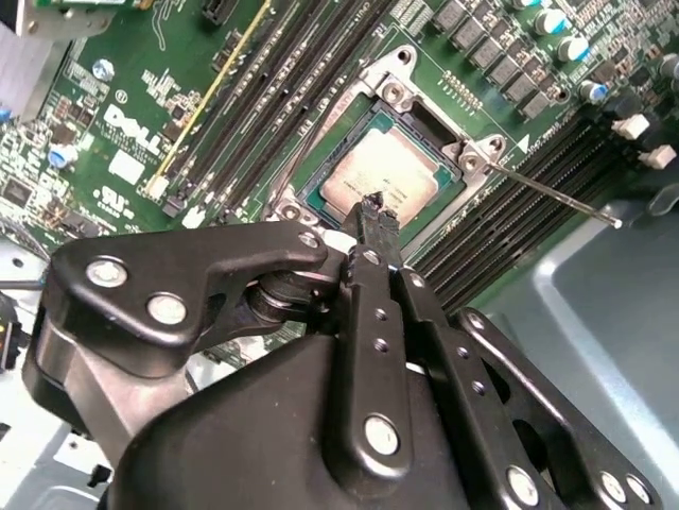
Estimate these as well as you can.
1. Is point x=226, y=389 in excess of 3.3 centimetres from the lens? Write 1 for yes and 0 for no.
1
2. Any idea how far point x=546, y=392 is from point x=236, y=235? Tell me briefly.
Roughly 8.5 centimetres in a straight line.
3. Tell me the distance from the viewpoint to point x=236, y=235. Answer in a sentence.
I'd estimate 10.0 centimetres.
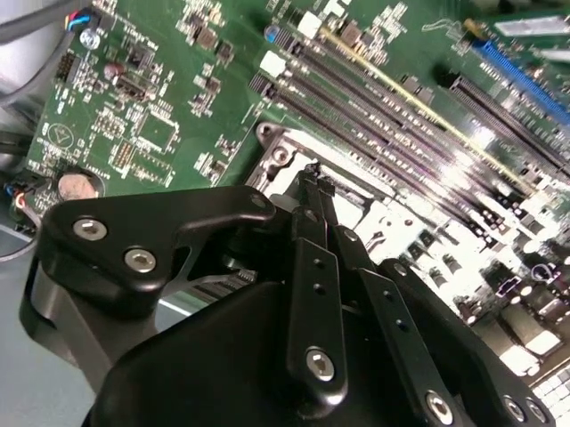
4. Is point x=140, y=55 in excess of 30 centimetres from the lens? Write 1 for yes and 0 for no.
0
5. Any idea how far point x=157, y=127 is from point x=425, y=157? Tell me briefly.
Roughly 13.6 centimetres in a straight line.
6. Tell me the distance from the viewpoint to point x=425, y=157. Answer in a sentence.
I'd estimate 17.9 centimetres.
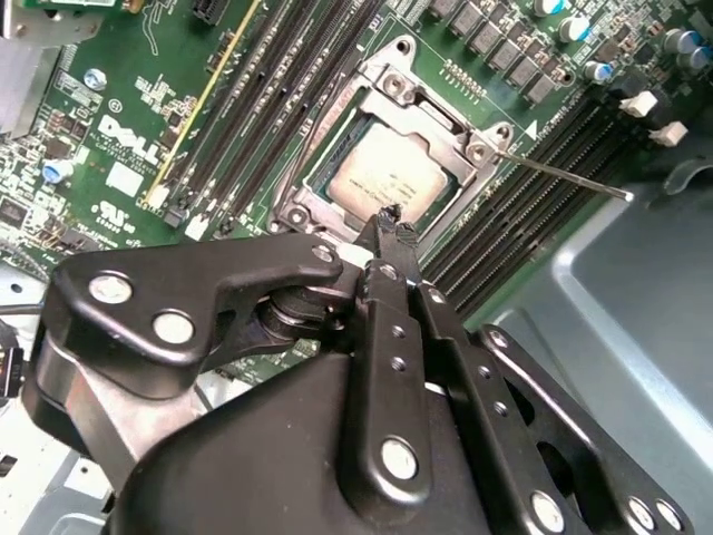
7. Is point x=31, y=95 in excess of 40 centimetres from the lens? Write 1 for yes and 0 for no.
0
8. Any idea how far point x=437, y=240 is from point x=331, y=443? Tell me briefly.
Roughly 15.7 centimetres in a straight line.
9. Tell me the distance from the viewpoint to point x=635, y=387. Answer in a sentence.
I'd estimate 15.1 centimetres.
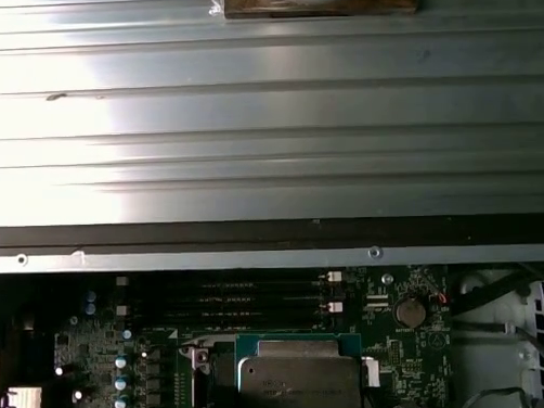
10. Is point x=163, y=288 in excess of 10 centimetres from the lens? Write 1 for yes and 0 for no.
1
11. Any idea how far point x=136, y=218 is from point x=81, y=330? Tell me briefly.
Roughly 9.1 centimetres in a straight line.
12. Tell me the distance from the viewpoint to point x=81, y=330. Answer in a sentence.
I'd estimate 30.6 centimetres.
